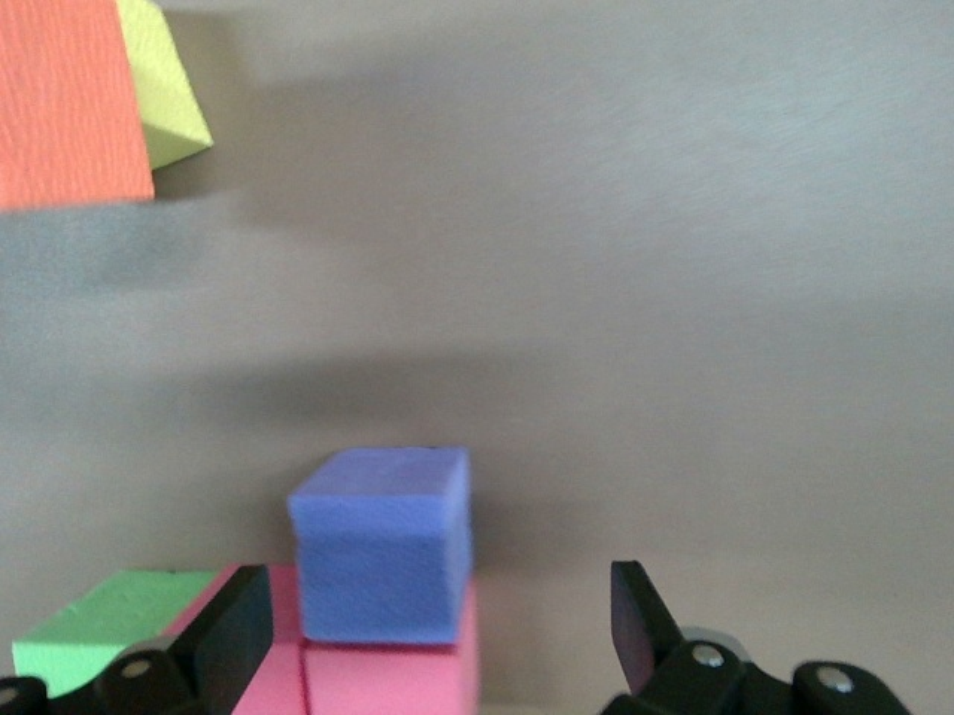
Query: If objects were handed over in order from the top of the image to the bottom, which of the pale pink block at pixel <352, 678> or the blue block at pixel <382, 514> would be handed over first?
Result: the blue block
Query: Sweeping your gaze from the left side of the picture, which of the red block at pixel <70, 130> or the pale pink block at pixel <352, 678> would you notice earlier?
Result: the red block
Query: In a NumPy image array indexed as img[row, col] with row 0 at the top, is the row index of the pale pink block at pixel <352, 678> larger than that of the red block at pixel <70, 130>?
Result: yes
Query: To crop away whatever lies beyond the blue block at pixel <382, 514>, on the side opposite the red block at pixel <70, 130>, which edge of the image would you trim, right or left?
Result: right
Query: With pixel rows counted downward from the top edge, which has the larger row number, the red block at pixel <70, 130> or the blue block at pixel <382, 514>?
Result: the blue block
